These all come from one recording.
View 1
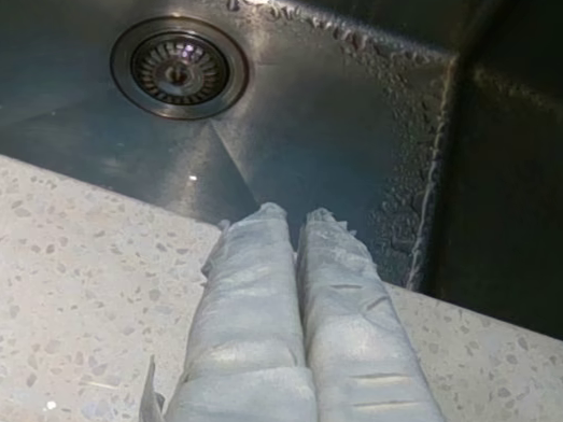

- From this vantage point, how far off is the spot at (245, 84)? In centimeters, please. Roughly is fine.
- approx. 61 cm
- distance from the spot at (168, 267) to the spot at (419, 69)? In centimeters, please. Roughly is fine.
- approx. 47 cm
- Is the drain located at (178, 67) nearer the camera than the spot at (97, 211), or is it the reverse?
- the spot at (97, 211)
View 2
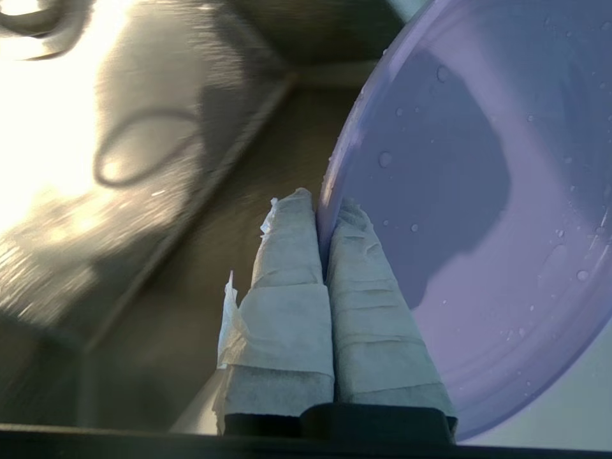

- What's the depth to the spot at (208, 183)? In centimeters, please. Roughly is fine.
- approx. 44 cm
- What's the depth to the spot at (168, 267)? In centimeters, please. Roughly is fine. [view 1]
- approx. 25 cm
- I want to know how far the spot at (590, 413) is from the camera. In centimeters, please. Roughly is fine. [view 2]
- approx. 29 cm
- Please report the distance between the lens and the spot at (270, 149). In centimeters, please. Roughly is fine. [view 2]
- approx. 38 cm
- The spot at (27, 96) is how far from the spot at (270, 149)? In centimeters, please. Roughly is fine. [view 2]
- approx. 22 cm
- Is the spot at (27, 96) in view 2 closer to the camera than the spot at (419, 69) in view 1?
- yes
